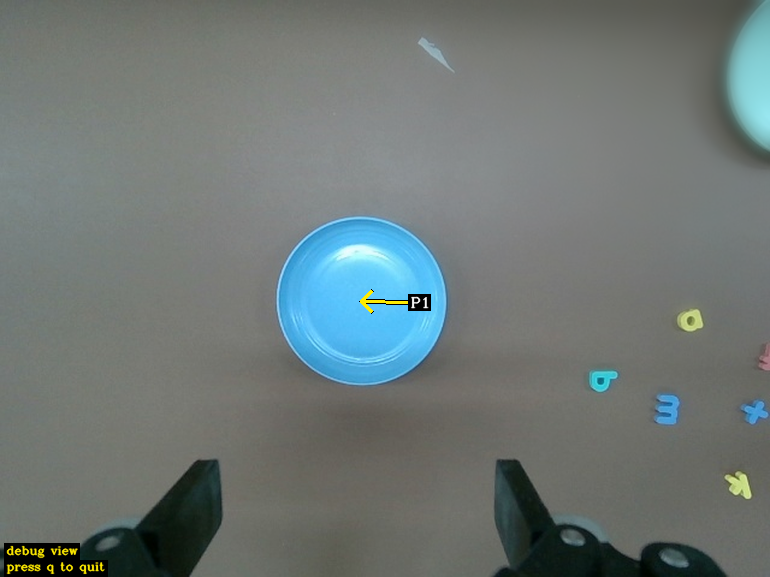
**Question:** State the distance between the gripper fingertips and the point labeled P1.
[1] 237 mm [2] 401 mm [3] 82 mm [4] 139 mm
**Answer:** 2

